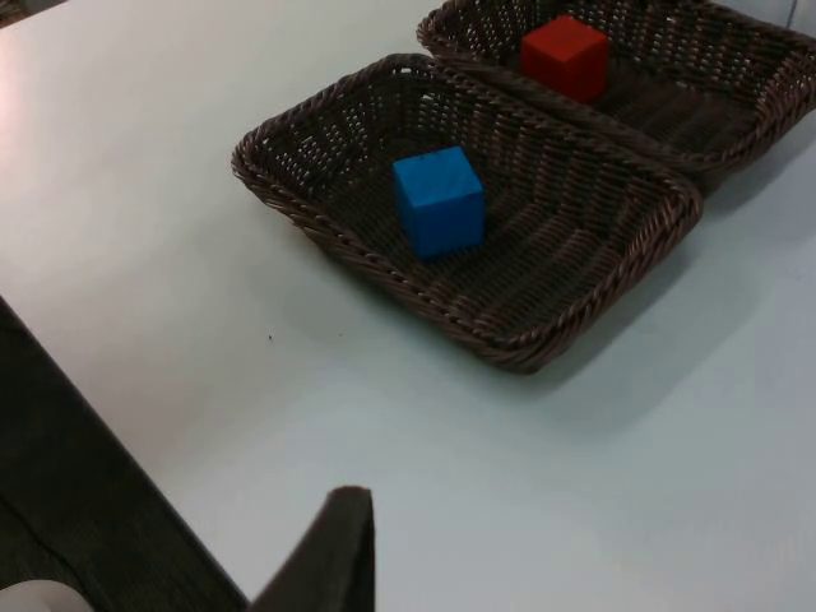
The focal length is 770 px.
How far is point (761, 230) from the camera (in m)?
0.556
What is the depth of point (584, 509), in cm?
42.3
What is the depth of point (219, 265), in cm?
57.1
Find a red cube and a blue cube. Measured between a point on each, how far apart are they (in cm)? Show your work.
Red cube: at (564, 54), depth ≈ 59.9 cm
Blue cube: at (440, 199), depth ≈ 50.8 cm
Difference in the image plane ≈ 16.0 cm
Depth difference = 59.9 − 50.8 = 9.1 cm
Straight-line distance = √(difference in the image plane² + depth difference²) = √(16.0² + 9.1²) = 18.4 cm
